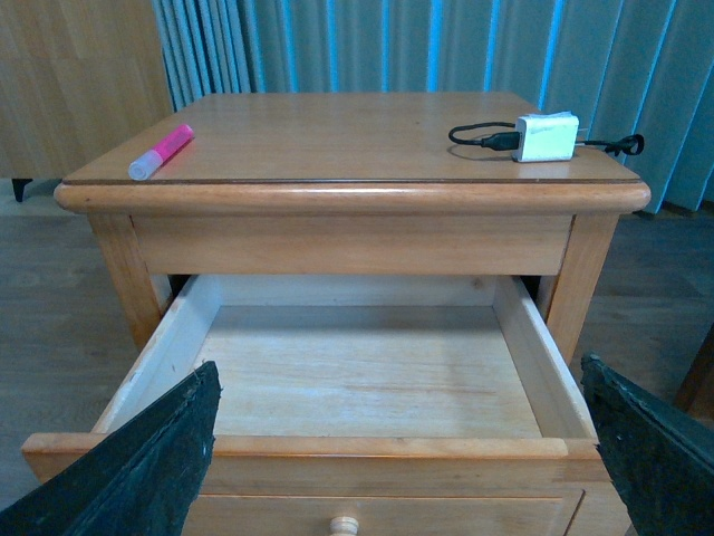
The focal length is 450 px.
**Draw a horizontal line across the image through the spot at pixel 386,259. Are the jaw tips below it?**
yes

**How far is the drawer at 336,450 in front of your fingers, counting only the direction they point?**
roughly 3.7 inches

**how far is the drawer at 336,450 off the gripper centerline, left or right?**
left: 0.8 inches

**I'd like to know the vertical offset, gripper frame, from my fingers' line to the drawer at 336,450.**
down: 5.8 inches

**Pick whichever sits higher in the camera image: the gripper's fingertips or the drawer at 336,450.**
the gripper's fingertips

